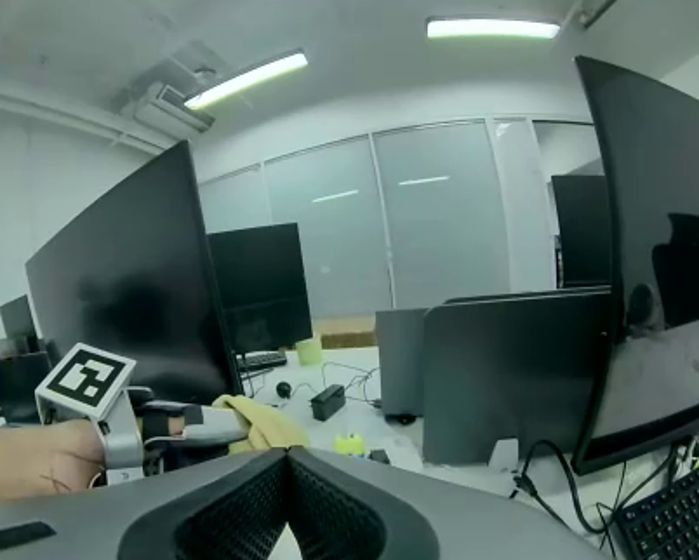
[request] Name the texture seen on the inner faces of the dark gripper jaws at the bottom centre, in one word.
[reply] Mesh
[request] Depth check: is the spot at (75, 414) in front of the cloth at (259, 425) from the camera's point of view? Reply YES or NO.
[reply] YES
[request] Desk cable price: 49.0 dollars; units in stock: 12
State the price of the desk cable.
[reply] The desk cable costs 49.0 dollars.
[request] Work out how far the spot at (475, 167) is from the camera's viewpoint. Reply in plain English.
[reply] In camera coordinates, the spot at (475, 167) has a depth of 2.47m.
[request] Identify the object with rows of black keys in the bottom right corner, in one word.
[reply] Keyboard
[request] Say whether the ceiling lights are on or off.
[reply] The ceiling lights are on.
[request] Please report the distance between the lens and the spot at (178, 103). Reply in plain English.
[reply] By my estimate, the spot at (178, 103) is 2.15m from the camera.
